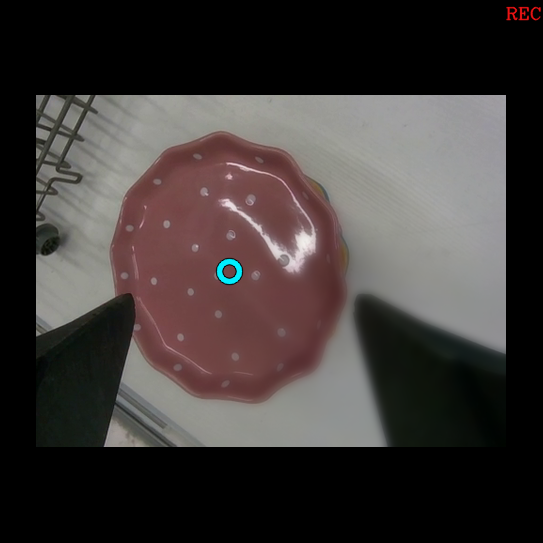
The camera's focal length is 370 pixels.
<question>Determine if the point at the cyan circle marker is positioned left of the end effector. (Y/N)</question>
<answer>Y.</answer>
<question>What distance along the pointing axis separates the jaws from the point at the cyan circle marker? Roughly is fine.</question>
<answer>Approx. 8 cm.</answer>
